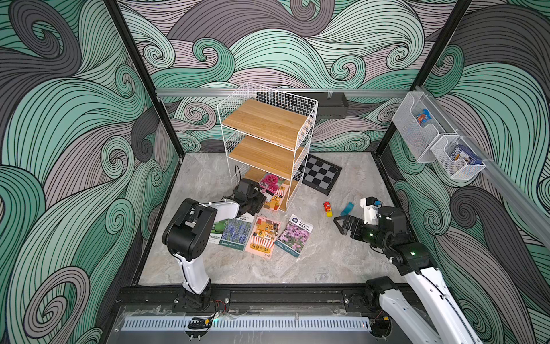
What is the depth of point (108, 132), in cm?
72.5
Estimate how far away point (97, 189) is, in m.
0.676
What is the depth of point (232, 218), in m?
0.692
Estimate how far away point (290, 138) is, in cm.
70.6
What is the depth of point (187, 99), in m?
1.023
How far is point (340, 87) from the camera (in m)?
0.974
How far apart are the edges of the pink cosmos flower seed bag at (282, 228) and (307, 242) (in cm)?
11.8
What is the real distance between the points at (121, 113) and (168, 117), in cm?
30.8
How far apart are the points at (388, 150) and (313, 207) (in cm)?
57.6
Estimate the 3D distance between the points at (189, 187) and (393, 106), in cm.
111.9
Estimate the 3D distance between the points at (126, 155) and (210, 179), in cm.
40.5
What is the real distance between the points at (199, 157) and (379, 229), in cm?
98.9
